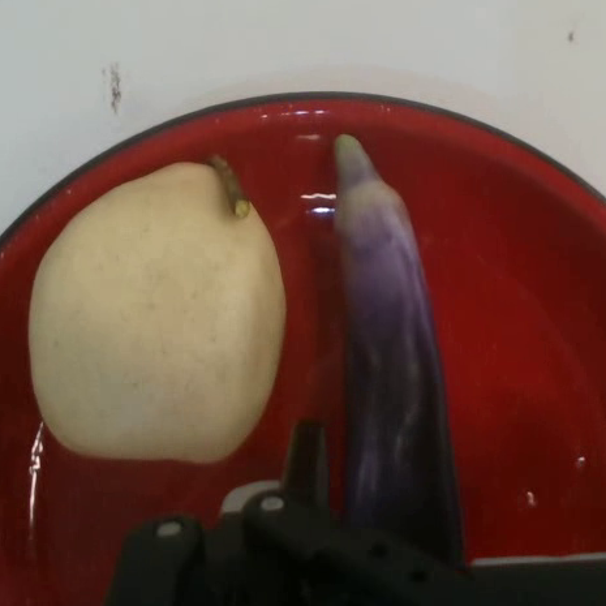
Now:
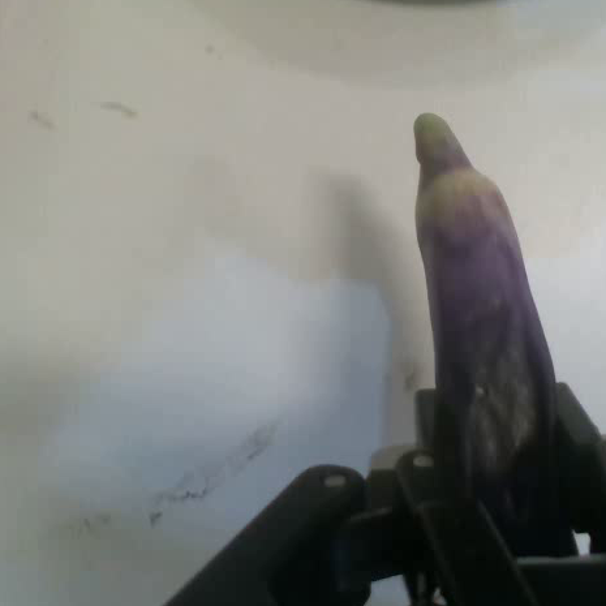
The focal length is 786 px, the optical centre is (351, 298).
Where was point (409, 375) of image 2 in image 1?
out of view
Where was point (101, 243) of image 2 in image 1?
out of view
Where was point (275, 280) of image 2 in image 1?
out of view
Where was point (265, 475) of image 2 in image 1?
out of view
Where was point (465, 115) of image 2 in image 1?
out of view
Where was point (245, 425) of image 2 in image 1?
out of view
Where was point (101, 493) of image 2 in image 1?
out of view
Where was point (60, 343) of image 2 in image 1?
out of view
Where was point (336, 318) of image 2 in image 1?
out of view
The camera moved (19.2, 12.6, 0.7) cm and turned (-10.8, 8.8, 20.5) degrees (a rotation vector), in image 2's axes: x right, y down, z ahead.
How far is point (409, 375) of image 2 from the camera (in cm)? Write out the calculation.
Match in image 1: out of view, so can't triangulate
Depth ≈ 26.6 cm
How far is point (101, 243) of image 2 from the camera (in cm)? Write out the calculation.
Match in image 1: out of view, so can't triangulate
Depth ≈ 26.0 cm
